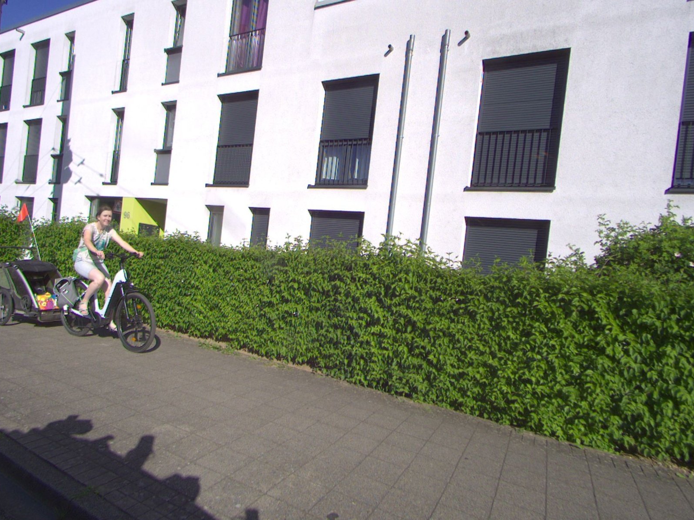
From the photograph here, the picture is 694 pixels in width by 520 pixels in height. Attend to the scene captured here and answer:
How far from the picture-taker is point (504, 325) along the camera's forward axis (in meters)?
4.39

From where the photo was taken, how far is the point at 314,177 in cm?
984

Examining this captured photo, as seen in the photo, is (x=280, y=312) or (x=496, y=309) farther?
(x=280, y=312)

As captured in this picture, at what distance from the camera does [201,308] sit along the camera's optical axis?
253 inches

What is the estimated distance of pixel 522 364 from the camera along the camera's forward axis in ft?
14.1

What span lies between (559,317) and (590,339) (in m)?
0.32

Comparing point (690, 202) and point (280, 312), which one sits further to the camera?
point (690, 202)

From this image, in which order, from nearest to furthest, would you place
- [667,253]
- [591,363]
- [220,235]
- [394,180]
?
1. [591,363]
2. [667,253]
3. [394,180]
4. [220,235]

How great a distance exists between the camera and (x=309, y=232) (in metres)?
9.88

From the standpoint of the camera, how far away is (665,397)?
378cm

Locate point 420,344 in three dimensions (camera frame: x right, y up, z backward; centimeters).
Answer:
(79, -89, -469)

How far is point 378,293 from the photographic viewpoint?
4983mm

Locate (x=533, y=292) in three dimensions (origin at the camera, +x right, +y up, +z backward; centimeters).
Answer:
(176, -30, -416)

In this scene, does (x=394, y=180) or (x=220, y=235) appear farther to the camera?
(x=220, y=235)

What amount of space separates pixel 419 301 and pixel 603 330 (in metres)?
1.69

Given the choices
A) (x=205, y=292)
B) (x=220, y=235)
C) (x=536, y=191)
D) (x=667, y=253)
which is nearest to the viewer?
(x=667, y=253)

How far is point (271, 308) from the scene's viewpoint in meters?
5.76

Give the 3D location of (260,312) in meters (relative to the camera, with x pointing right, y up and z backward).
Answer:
(-1.20, -0.70, -5.85)

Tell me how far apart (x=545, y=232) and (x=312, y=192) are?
15.7ft

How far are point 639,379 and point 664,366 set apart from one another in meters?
0.21

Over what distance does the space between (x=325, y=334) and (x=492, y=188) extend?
14.6 feet

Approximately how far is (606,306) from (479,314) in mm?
1078

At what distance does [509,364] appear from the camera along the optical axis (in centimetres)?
434
